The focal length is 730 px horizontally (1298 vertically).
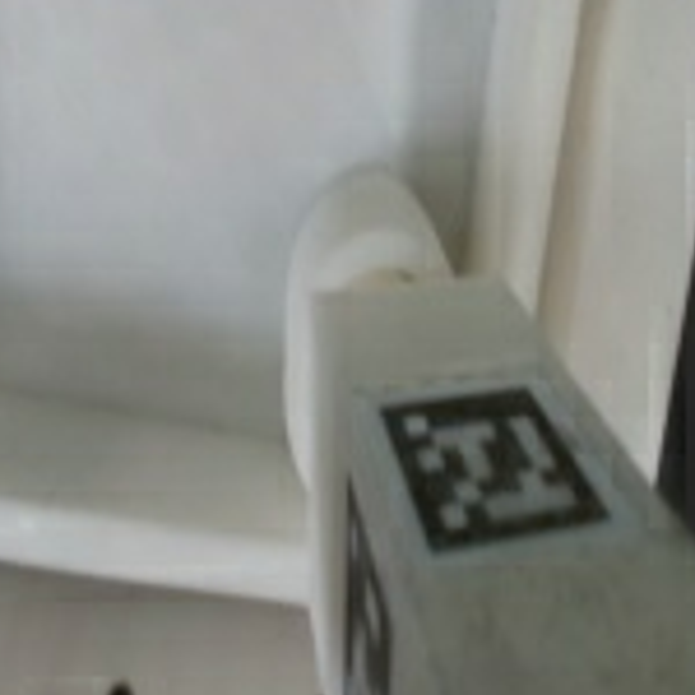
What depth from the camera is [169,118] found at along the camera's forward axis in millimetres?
142

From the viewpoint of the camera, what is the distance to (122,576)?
0.133m

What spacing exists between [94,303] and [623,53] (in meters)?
0.102

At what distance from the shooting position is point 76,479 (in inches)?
5.48

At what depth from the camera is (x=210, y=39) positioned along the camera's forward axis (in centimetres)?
14.0

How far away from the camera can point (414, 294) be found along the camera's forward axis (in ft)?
0.360

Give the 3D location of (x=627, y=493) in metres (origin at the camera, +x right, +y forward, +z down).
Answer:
(0.031, 0.080, 0.009)

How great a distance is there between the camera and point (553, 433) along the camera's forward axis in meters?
0.087

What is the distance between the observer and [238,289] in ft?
0.491

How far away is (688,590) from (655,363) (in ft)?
0.206

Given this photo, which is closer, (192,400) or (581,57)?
(581,57)

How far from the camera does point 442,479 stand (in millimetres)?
81

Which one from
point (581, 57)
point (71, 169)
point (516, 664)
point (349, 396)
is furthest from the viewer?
point (71, 169)

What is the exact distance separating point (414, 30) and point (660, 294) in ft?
0.175

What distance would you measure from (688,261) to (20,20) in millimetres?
121

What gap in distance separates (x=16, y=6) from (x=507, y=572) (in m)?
0.110

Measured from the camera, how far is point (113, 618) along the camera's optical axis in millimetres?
148

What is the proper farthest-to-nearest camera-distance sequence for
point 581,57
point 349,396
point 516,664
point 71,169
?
point 71,169, point 581,57, point 349,396, point 516,664

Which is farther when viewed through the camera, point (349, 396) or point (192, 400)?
point (192, 400)

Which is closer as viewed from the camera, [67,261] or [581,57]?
[581,57]

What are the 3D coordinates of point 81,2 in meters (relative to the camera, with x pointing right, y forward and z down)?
(-0.048, 0.137, -0.035)

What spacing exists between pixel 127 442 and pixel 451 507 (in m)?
0.088

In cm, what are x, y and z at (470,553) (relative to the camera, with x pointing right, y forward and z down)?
(1.3, 7.4, 1.2)
